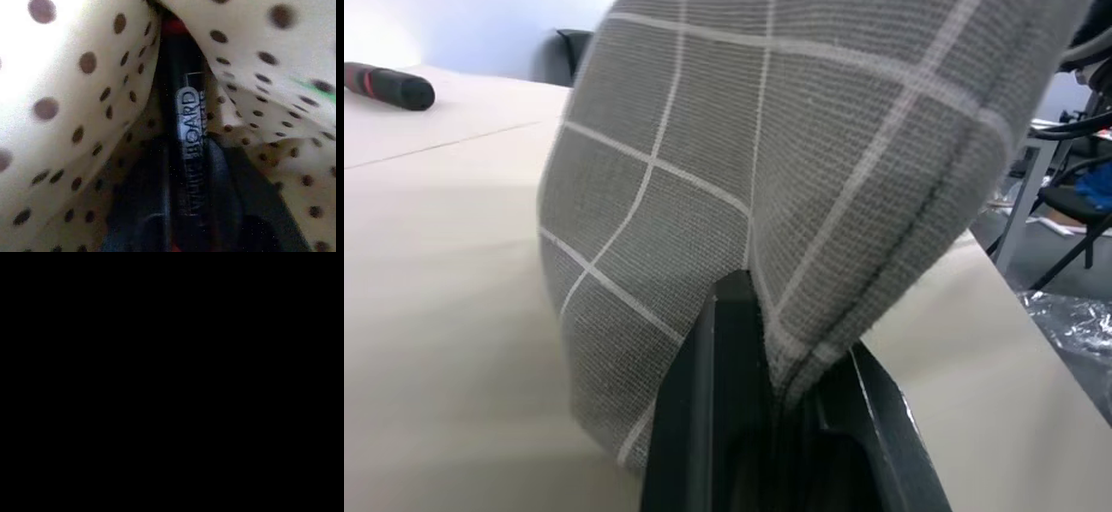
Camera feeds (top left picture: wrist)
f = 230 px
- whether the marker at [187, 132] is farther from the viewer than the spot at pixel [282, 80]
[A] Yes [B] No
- [A]
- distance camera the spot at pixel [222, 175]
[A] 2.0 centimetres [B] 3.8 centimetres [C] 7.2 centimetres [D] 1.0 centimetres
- [C]
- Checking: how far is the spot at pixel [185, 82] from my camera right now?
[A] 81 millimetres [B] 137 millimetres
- [A]
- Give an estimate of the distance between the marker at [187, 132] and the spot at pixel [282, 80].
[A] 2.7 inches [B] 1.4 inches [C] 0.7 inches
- [B]
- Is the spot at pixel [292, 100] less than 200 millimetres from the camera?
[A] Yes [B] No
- [A]
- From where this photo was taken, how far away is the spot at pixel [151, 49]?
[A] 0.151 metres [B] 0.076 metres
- [B]
